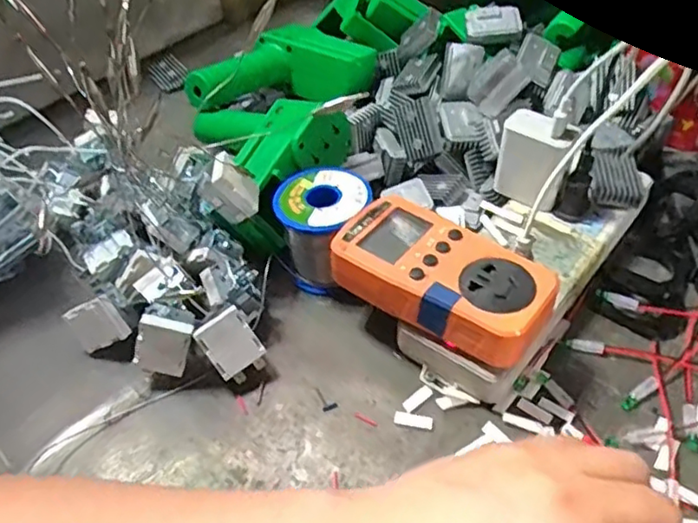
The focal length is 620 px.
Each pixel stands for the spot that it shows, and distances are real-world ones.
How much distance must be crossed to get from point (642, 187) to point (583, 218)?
2.32 inches

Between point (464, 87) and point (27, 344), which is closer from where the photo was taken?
point (27, 344)

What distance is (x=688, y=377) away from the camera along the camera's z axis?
0.368 meters

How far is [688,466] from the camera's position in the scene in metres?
0.334

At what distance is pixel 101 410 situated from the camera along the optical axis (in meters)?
0.364

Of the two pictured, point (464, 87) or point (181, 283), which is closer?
point (181, 283)

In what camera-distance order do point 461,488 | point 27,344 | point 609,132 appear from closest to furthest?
point 461,488 → point 27,344 → point 609,132

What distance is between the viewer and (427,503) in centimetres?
20.8

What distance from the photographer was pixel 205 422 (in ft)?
1.206

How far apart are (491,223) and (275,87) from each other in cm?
27.8

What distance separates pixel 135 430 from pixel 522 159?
0.307 meters

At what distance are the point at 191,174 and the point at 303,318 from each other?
0.405ft

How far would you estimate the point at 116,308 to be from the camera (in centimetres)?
39.2

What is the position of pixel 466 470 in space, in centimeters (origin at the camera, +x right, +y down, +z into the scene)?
(4.1, 7.2, 21.3)

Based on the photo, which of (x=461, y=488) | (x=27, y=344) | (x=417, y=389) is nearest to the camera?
(x=461, y=488)

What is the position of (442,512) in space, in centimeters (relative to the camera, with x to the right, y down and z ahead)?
(3.1, 8.3, 20.4)

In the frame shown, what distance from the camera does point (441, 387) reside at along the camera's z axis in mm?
372

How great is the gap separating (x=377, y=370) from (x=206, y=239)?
0.149 metres

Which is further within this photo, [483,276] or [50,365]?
[50,365]

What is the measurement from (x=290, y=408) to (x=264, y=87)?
0.338m

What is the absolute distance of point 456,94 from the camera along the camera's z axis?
0.520 metres

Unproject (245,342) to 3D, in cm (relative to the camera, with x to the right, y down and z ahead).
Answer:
(-6.2, 4.9, 37.2)

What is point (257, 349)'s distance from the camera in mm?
376
